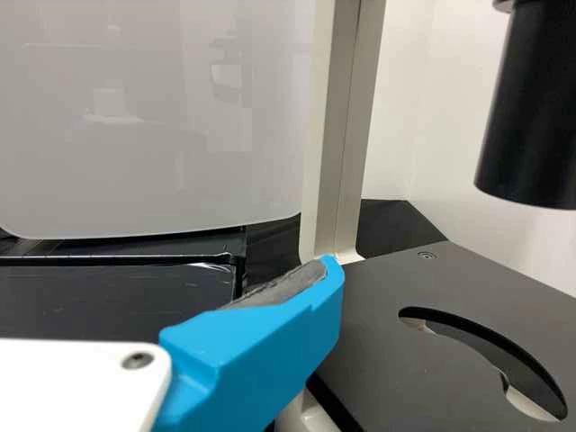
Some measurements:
Operator: From where this photo was taken, how far away is the spot at (3, 196) (cm)?
Robot: 28.9cm, roughly.
Operator: Work out how far the spot at (3, 196) is from the spot at (34, 162). Use cm.
Robot: About 3.5cm.
Operator: What's the additional depth of the spot at (94, 230) compared with the spot at (120, 65) (cm)?
Robot: Approximately 4.5cm.
Operator: Say the depth of the spot at (103, 161). Use cm.
Robot: Looks like 30.0cm.
Operator: Could you check if the spot at (113, 210) is closer to the camera than 40cm? (Y/N)
Robot: Y
Operator: The spot at (34, 162) — depth (cm)?
Robot: 28.6cm.
